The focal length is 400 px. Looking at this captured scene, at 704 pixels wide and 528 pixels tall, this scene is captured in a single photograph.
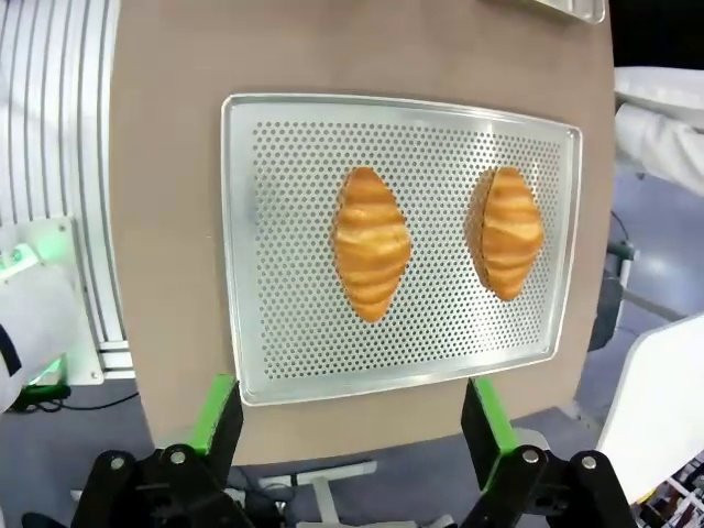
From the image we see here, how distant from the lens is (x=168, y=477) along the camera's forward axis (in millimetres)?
82

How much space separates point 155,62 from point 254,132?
0.12m

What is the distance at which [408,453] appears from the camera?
1.65 metres

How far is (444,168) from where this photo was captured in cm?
39.3

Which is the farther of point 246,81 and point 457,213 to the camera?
point 457,213

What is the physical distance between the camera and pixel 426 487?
1.74 metres

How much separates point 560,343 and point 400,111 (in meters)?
0.38

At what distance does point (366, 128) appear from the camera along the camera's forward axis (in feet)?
1.19

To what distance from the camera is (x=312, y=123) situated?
35.0 centimetres

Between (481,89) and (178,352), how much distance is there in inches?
16.53

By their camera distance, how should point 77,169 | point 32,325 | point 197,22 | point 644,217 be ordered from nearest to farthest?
1. point 197,22
2. point 32,325
3. point 77,169
4. point 644,217

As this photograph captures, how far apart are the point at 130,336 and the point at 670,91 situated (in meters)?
0.74

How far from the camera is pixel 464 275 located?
43.0 centimetres

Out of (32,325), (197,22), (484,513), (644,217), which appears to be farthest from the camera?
(644,217)

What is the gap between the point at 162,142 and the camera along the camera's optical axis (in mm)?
322

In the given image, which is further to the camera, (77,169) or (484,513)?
(77,169)

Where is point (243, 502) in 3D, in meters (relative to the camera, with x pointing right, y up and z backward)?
(-0.472, -0.996, -1.476)

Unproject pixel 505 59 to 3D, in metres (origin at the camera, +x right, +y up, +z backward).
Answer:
(0.170, 0.236, -0.378)

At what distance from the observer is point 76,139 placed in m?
0.41

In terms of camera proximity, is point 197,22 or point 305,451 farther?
point 305,451

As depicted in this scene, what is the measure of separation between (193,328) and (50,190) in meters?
0.30

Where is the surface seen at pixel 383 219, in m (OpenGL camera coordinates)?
(0.027, 0.046, -0.347)

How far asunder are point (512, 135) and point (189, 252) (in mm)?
359
